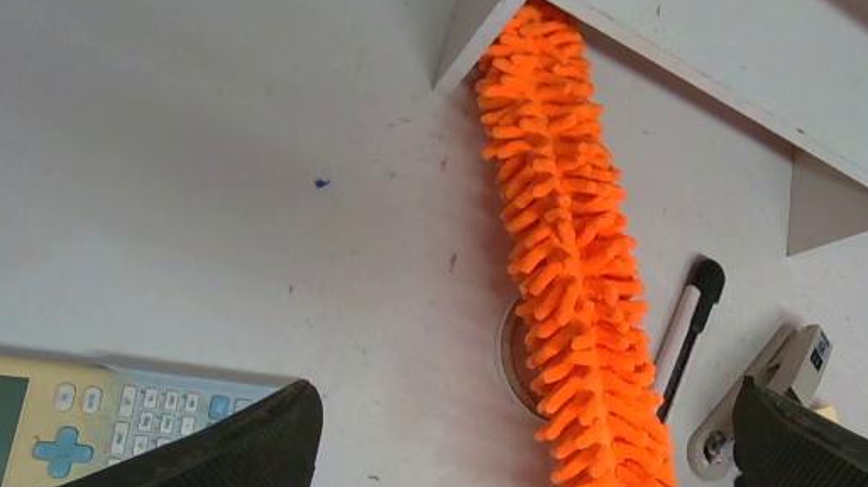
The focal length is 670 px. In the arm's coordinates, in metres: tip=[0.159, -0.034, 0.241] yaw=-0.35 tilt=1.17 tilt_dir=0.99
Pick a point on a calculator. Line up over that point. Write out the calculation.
Calculator: at (98, 423)
Going straight down, the gripper lands at: (314, 441)
Error right in the picture ≈ -0.097 m
Error up in the picture ≈ 0.004 m
Picture right, in the arm's axes = (cos(yaw), sin(yaw)) = (cos(-0.35), sin(-0.35)) = (0.939, -0.343)
Picture up, in the arm's axes = (-sin(yaw), cos(yaw)) = (0.343, 0.939)
Move = error right × picture right + error up × picture up = -0.097 × (0.939, -0.343) + 0.004 × (0.343, 0.939) = (-0.090, 0.037) m
Goal = tip + move = (0.159, -0.034) + (-0.090, 0.037) = (0.069, 0.003) m
Distance to move = √((-0.090)² + 0.037²) = 0.097 m
Lined up to begin with (within 0.02 m)? 0.097 ≥ 0.02, so no
